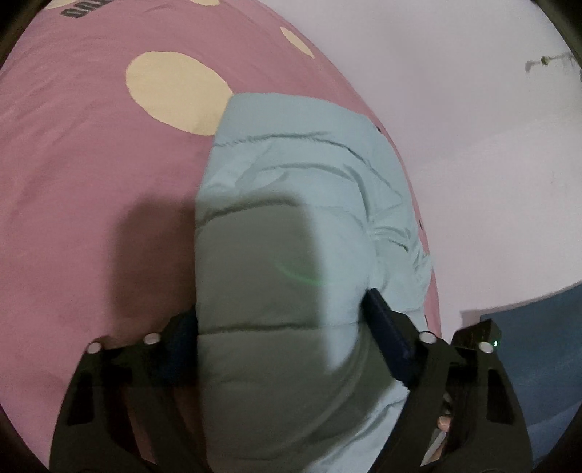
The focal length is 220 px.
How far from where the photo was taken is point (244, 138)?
11.9 centimetres

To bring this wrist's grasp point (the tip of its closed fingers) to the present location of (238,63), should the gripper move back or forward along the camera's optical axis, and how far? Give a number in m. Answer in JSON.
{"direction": "forward", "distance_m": 0.048}

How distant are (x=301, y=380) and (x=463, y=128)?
90.1 centimetres

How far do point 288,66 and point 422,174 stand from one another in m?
0.81

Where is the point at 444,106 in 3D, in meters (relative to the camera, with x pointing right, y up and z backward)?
(0.499, 0.427, -0.494)

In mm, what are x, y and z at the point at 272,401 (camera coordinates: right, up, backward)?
(-6, -62, -71)

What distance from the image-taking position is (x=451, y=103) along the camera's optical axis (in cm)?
47.5

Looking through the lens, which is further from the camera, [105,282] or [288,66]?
[288,66]

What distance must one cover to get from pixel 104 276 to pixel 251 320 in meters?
0.07

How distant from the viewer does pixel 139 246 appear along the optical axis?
87mm

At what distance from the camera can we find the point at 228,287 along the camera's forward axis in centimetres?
9.0

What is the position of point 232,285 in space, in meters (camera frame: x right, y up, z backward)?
(-0.023, -0.019, -0.090)

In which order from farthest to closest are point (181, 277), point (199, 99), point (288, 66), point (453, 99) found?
1. point (453, 99)
2. point (288, 66)
3. point (199, 99)
4. point (181, 277)

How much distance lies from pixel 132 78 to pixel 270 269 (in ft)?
0.51

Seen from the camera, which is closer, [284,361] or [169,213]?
[284,361]

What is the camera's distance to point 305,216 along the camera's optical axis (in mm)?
105

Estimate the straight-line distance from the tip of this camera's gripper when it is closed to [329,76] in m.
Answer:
0.47

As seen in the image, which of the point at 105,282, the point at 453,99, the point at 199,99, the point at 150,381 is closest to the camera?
the point at 150,381

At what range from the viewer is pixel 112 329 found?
0.07 metres

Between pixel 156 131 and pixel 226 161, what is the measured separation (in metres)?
0.05

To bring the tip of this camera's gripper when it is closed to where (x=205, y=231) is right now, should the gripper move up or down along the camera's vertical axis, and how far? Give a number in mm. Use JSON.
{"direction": "up", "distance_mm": 38}

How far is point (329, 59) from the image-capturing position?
45.0 cm

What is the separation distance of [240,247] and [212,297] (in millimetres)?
25

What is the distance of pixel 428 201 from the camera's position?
2.614 feet

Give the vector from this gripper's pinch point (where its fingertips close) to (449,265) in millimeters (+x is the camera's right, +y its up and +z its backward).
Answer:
(614, -64, -566)

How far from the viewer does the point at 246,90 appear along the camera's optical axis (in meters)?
0.17

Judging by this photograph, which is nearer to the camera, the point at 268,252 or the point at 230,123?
the point at 268,252
